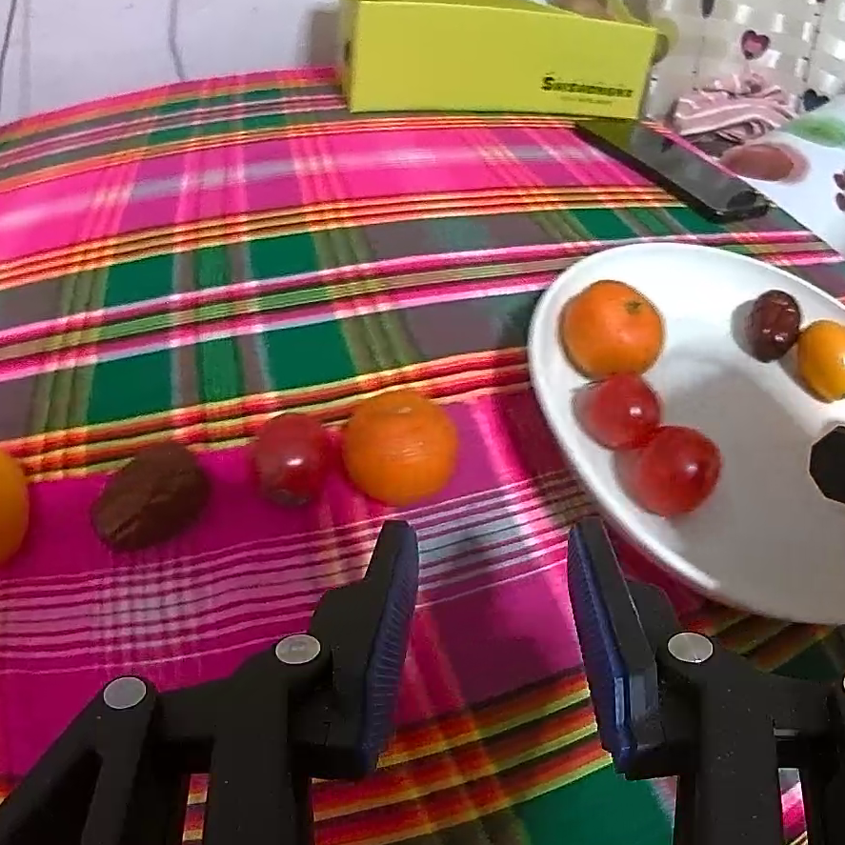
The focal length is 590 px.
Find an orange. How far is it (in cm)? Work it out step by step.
Position in the image: (611, 327)
Edges: (560, 333), (662, 322)
Size in pixels = sqrt((662 - 560)^2 + (333 - 322)^2) = 103 px
Real size ≈ 4.0 cm
Distance from the camera = focal length * real size / size in pixels = 590 * 4.0 / 103 = 22.9 cm
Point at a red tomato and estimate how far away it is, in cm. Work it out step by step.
Position in the image: (615, 409)
Edges: (582, 427), (657, 398)
Size in pixels = sqrt((657 - 582)^2 + (427 - 398)^2) = 80 px
Real size ≈ 2.8 cm
Distance from the camera = focal length * real size / size in pixels = 590 * 2.8 / 80 = 20.6 cm
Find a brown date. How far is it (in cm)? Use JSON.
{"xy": [774, 318], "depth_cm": 24.8}
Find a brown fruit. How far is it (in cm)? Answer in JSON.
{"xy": [160, 491], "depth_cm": 15.1}
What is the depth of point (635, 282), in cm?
25.9
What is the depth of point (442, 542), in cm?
17.6
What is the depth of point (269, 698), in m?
0.065
